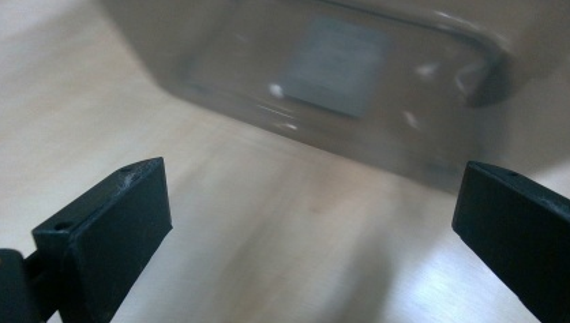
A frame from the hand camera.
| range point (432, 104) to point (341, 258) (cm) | 10.3 |
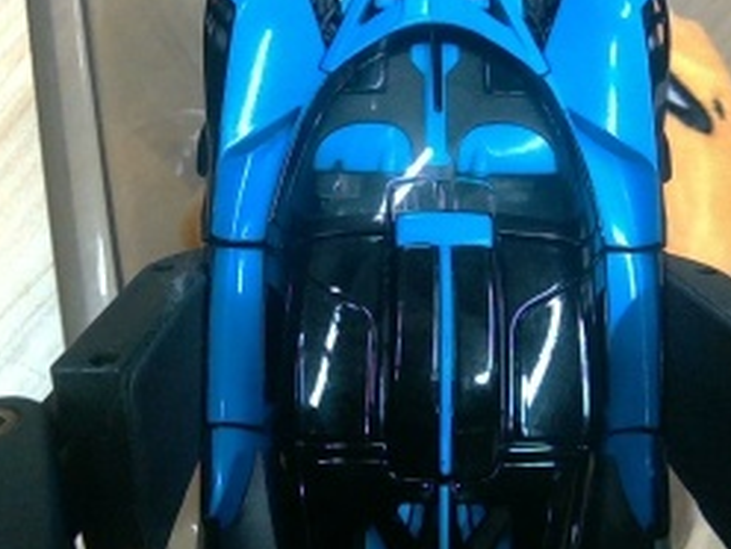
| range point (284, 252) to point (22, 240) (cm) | 19.5 |
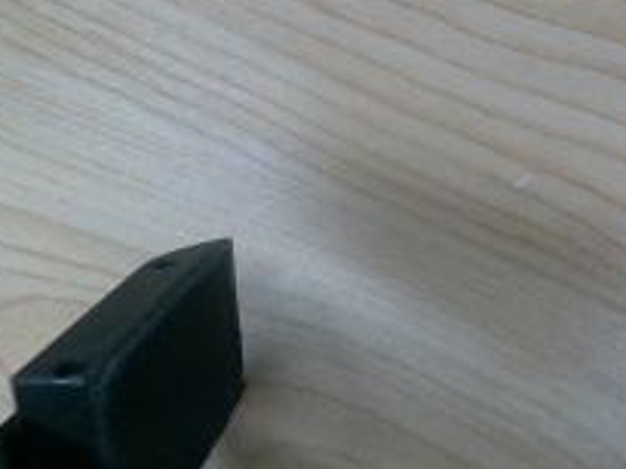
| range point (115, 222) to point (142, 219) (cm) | 0.5 |
